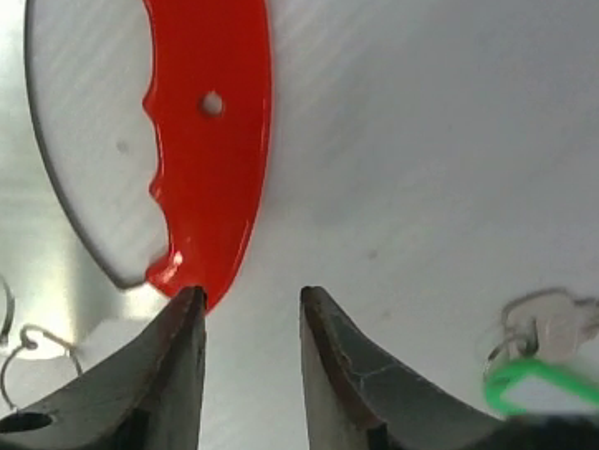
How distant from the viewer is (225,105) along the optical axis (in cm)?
14.7

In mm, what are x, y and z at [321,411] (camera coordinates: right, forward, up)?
(3, 103, -30)

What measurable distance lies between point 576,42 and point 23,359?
167 millimetres

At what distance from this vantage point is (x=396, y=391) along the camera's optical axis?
0.285 ft

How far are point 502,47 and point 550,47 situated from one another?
0.43 inches

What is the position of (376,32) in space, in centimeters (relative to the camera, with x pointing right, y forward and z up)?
(1.7, 14.4, 4.3)

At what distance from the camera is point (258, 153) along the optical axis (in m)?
0.15

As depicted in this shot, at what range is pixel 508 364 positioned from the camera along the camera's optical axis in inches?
7.51

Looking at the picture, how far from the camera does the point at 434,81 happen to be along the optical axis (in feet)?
0.49

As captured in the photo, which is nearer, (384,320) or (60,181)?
(60,181)

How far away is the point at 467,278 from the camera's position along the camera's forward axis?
17.8 centimetres

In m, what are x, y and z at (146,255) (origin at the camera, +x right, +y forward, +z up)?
(-0.040, 0.168, -0.008)

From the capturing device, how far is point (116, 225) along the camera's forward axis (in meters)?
0.16

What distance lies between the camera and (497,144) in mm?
159

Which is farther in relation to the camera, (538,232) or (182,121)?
(538,232)

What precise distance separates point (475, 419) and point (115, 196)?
0.363 ft

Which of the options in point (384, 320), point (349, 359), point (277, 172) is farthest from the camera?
point (384, 320)

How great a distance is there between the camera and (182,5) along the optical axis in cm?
13.6

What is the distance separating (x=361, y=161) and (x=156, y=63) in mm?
54

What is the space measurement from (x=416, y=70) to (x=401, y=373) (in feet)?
0.26

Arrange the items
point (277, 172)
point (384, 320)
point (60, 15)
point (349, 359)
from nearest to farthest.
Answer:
point (349, 359) < point (60, 15) < point (277, 172) < point (384, 320)

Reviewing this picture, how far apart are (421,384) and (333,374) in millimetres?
12

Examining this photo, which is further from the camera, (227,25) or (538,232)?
(538,232)
